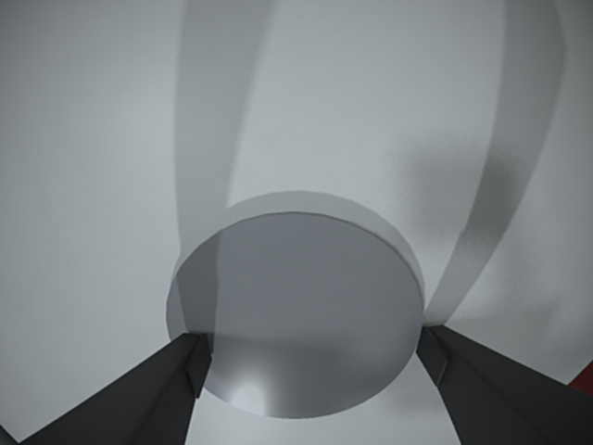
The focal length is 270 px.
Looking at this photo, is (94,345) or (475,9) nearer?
(475,9)

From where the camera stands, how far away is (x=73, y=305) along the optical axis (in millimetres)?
92

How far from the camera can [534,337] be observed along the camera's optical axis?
0.323ft

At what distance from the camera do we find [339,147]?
7.6 cm

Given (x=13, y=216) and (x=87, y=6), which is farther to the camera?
(x=13, y=216)

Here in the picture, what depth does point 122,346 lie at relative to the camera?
0.097 metres

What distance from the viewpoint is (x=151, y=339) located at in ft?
0.311

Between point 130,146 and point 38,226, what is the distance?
0.068 m

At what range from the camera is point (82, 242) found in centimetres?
8.4

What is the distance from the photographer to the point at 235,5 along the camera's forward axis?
0.210 feet

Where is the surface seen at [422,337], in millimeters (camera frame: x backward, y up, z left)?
(-88, -43, -47)

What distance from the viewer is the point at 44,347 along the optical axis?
0.102 metres

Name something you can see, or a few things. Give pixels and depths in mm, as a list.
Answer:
- coaster (297, 313): 86 mm

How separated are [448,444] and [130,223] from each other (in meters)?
0.231

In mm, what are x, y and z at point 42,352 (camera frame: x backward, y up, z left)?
(-104, -84, 165)

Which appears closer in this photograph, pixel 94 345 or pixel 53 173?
pixel 53 173

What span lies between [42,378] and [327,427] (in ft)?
0.681

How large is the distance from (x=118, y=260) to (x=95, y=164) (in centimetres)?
3.6
